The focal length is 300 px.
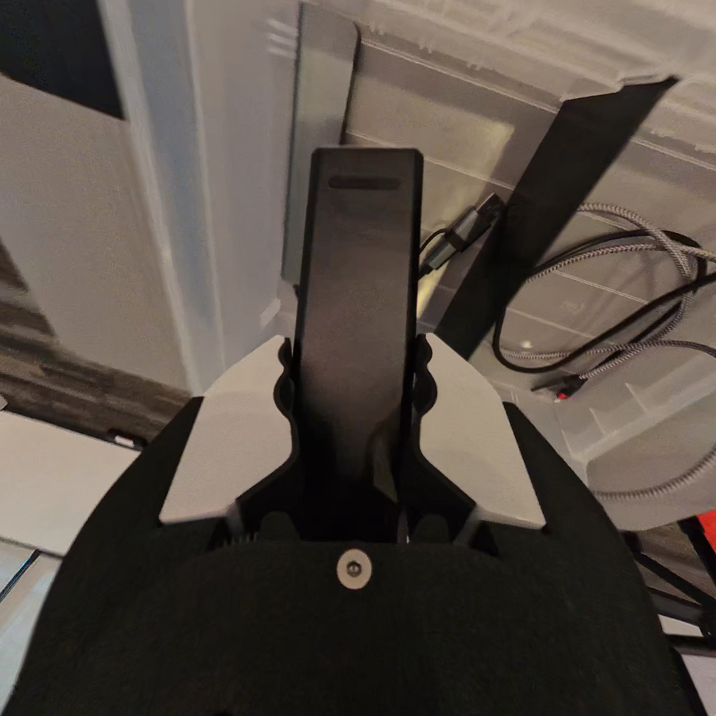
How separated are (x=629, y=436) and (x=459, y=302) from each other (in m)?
0.156

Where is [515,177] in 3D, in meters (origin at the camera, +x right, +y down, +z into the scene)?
(0.086, -0.099, 0.165)

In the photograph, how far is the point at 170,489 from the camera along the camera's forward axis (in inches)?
2.55

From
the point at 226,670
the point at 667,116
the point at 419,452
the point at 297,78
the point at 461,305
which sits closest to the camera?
the point at 226,670

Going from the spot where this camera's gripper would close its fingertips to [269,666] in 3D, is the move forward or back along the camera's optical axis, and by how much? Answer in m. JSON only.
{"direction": "back", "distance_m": 0.104}

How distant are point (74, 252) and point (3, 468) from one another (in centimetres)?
294.0

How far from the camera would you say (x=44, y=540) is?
186.7 centimetres

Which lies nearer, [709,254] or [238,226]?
[709,254]

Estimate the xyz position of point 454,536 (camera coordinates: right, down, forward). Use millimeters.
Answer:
(22, 40, 67)

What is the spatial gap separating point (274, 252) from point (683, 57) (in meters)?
0.205

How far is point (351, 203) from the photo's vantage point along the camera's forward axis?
0.127 meters

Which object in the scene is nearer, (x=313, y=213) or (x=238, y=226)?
(x=313, y=213)

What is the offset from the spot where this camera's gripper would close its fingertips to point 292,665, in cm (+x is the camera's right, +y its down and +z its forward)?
(-0.8, 4.9, -10.4)

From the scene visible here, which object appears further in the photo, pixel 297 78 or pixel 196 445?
pixel 297 78

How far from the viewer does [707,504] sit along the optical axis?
1.082ft

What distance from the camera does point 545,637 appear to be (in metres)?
0.042

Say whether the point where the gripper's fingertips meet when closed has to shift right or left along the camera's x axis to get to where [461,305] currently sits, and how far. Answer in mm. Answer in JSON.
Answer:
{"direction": "right", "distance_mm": 69}

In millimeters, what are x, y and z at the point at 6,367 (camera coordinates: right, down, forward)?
(-2254, 59, 1929)

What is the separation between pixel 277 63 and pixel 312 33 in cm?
2.4

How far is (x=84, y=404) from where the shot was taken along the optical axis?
6.808 feet

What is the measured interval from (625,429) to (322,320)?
231mm

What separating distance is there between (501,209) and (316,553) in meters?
0.191

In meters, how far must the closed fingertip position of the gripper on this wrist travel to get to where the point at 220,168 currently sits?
0.147

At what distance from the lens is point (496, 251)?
0.166m

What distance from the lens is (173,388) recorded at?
1.733 m

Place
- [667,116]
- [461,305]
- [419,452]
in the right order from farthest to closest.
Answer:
[461,305] > [667,116] > [419,452]

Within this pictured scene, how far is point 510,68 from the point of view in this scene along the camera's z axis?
135mm
